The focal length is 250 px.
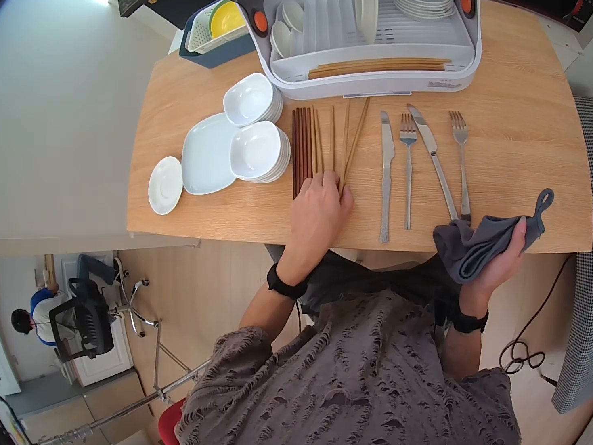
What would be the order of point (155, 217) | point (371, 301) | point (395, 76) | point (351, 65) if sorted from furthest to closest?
point (155, 217), point (371, 301), point (351, 65), point (395, 76)

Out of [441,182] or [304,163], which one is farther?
[304,163]

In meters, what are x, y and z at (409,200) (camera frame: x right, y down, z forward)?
(0.179, -0.035, 0.366)

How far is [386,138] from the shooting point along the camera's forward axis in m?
0.386

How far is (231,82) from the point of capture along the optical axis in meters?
0.548

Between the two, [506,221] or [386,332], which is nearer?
[506,221]

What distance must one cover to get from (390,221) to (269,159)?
0.221 metres

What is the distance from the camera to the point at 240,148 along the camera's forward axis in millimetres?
426

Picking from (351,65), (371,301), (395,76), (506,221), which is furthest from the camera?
(371,301)

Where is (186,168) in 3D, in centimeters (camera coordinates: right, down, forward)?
(-25.1, -12.1, 51.6)

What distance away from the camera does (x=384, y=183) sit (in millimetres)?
383

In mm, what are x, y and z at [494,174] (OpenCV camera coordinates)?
(328, -82, 312)

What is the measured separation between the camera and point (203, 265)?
159.6cm

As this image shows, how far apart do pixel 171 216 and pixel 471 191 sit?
0.645 metres

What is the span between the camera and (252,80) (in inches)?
16.07

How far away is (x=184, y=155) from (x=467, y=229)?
1.905ft

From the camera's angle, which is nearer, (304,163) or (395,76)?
(395,76)

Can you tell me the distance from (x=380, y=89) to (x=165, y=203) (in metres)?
0.539

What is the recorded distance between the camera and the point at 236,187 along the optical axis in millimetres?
494

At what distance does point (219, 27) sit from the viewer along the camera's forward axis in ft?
1.499

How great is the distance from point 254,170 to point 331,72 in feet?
0.731

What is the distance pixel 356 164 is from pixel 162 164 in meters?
0.474

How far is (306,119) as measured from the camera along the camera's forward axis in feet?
1.452
